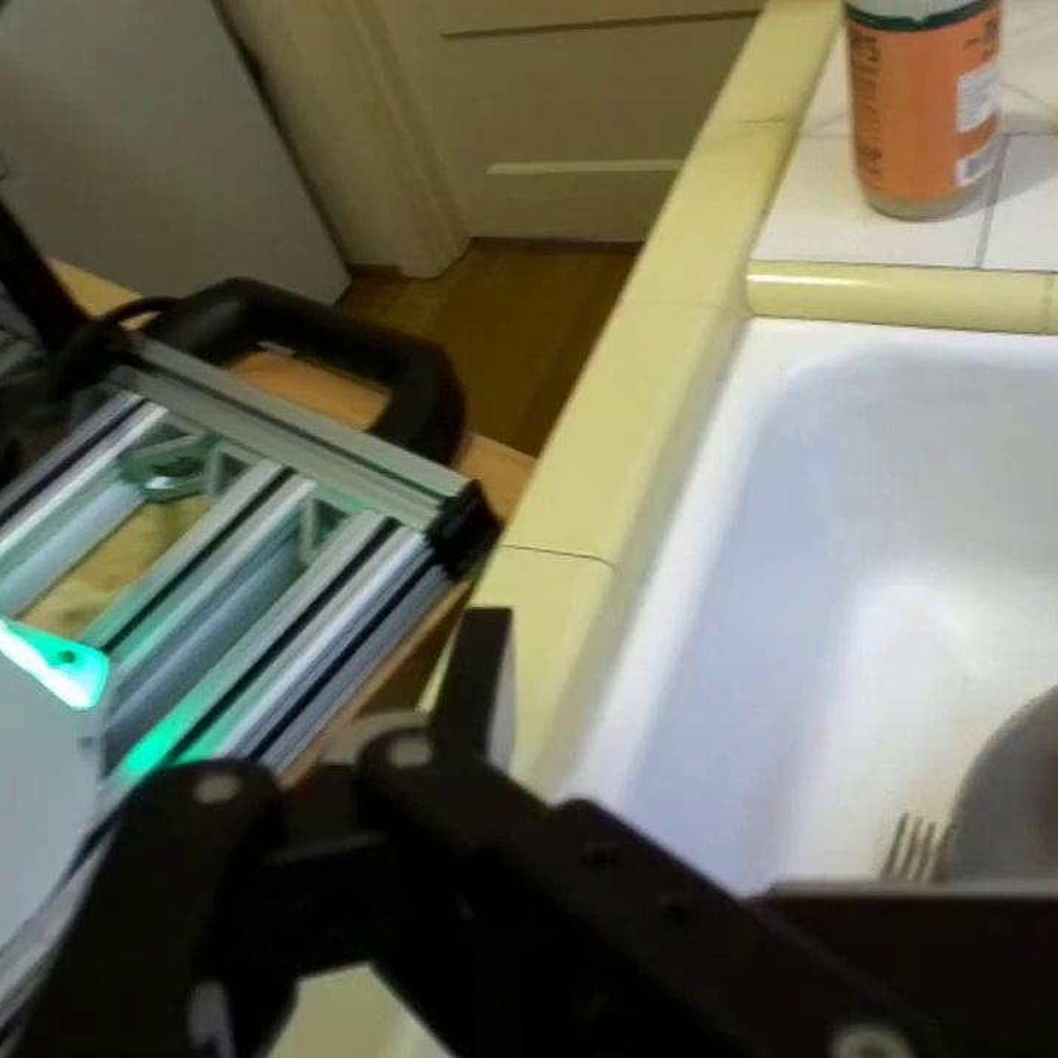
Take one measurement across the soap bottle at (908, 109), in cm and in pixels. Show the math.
Physical span: about 6.4 cm
Endpoints: (851, 109), (998, 109)
Span in pixels = 998 - 851 = 147 px
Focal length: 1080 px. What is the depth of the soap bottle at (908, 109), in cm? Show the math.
Depth = focal length * physical span / span in pixels = 1080 * 6.4 / 147 = 47.0 cm
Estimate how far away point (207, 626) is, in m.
0.464
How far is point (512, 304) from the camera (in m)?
2.027
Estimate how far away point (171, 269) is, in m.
1.785
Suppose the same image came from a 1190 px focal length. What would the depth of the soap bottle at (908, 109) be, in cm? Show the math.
Depth = focal length * physical span / span in pixels = 1190 * 6.4 / 147 = 51.8 cm
